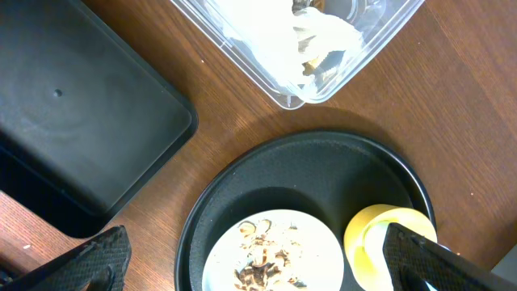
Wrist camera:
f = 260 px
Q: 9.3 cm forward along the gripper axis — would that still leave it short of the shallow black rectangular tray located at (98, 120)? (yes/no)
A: yes
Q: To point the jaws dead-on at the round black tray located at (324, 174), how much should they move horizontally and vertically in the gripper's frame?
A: 8.6 cm right; 11.4 cm down
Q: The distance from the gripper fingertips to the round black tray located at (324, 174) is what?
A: about 26.7 cm
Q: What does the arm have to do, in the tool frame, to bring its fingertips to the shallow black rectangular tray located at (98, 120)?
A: 18.1 cm left; 3.1 cm down; 20.3 cm forward
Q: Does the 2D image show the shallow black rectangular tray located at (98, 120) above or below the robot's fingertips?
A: above
